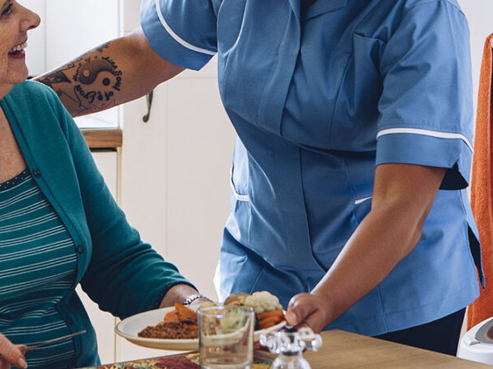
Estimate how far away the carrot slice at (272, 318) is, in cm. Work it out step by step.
Endpoints: (256, 321), (284, 316)
Physical size ≈ 3.9 cm
Size in pixels = √((284 - 256)² + (321 - 316)²) = 28 px
Focal length ≈ 1990 px
Depth = focal length × physical size / size in pixels = 1990 × 3.9 / 28 = 277.2 cm
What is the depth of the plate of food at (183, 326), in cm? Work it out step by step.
Endpoints: (120, 336), (283, 310)
Physical size ≈ 21.8 cm
Size in pixels = √((283 - 120)² + (336 - 310)²) = 165 px
Depth = focal length × physical size / size in pixels = 1990 × 21.8 / 165 = 262.9 cm
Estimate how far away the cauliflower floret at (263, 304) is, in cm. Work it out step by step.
Endpoints: (245, 305), (278, 299)
Physical size ≈ 4.5 cm
Size in pixels = √((278 - 245)² + (305 - 299)²) = 34 px
Depth = focal length × physical size / size in pixels = 1990 × 4.5 / 34 = 263.4 cm
